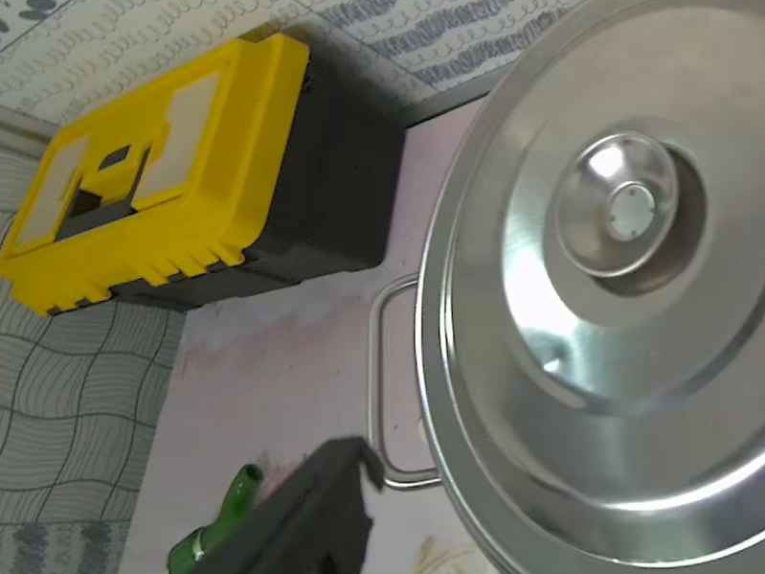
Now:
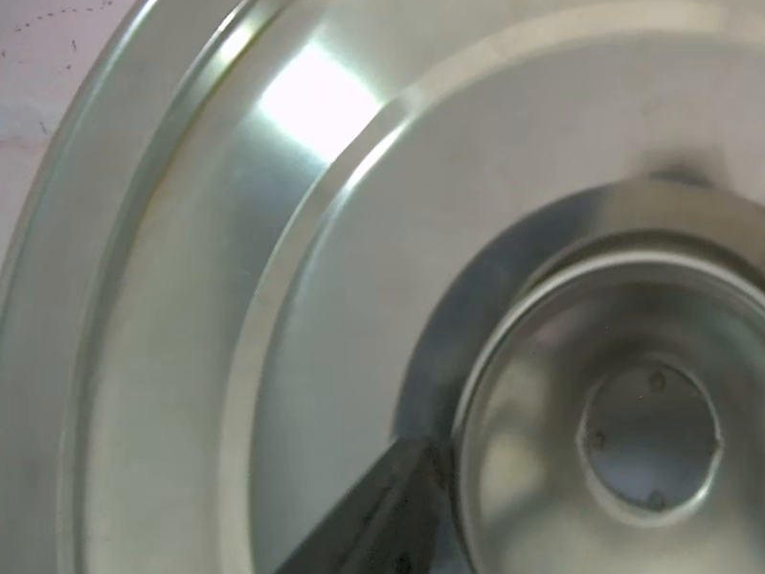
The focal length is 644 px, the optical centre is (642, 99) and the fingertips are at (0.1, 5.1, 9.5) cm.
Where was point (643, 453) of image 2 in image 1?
[627, 219]
